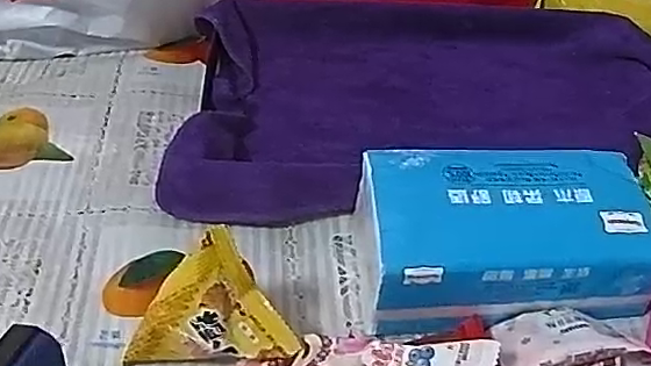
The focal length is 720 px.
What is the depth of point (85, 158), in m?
0.441
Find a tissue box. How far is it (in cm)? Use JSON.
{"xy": [495, 236], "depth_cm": 33.7}
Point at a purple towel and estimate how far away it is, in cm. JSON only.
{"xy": [315, 84], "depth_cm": 52.5}
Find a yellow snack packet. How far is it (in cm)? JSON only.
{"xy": [205, 309], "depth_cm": 30.4}
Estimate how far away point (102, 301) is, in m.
0.354
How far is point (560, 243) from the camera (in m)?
0.337
